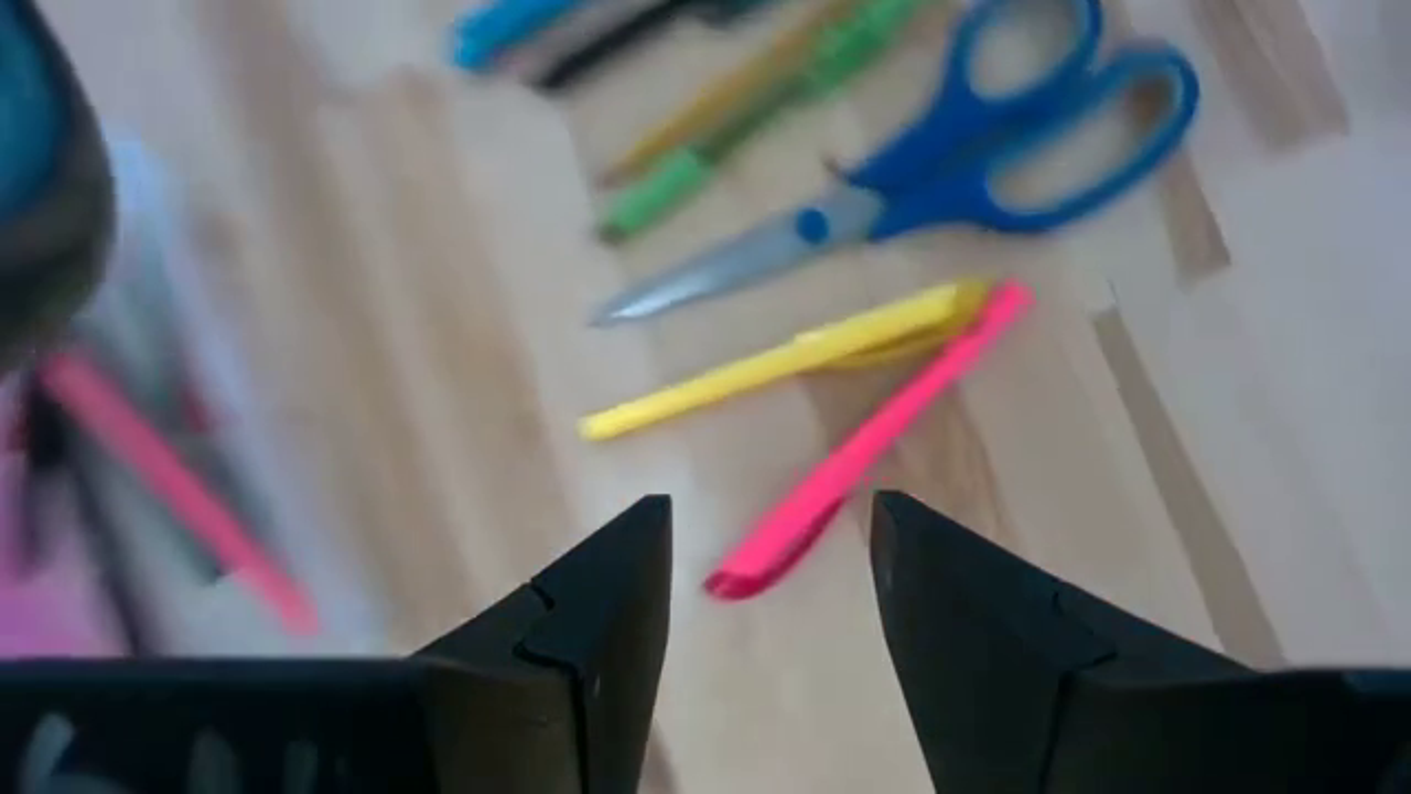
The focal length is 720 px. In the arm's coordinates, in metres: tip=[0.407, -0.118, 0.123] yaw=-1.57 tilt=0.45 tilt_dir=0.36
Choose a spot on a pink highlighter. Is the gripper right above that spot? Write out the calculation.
Pink highlighter: at (867, 442)
Where the gripper would land: (807, 491)
Error right in the image ≈ 0.019 m
Error up in the image ≈ 0.016 m
Image right, in the arm's axes = (cos(yaw), sin(yaw)) = (cos(-1.57), sin(-1.57)) = (0.001, -1.000)
Image up, in the arm's axes = (-sin(yaw), cos(yaw)) = (1.000, 0.001)
Move = error right × image right + error up × image up = 0.019 × (0.001, -1.000) + 0.016 × (1.000, 0.001) = (0.016, -0.019) m
Target = tip + move = (0.407, -0.118) + (0.016, -0.019) = (0.423, -0.137) m
Distance to move = √(0.016² + (-0.019)²) = 0.025 m
Lined up (within 0.02 m)? 0.025 ≥ 0.02, so no
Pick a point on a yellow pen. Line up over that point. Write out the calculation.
Yellow pen: at (785, 360)
Where the gripper would land: (807, 491)
Error right in the image ≈ -0.006 m
Error up in the image ≈ 0.042 m
Image right, in the arm's axes = (cos(yaw), sin(yaw)) = (cos(-1.57), sin(-1.57)) = (0.001, -1.000)
Image up, in the arm's axes = (-sin(yaw), cos(yaw)) = (1.000, 0.001)
Move = error right × image right + error up × image up = -0.006 × (0.001, -1.000) + 0.042 × (1.000, 0.001) = (0.042, 0.006) m
Target = tip + move = (0.407, -0.118) + (0.042, 0.006) = (0.449, -0.112) m
Distance to move = √(0.042² + 0.006²) = 0.042 m
Lined up before the move (within 0.02 m)? 0.042 ≥ 0.02, so no
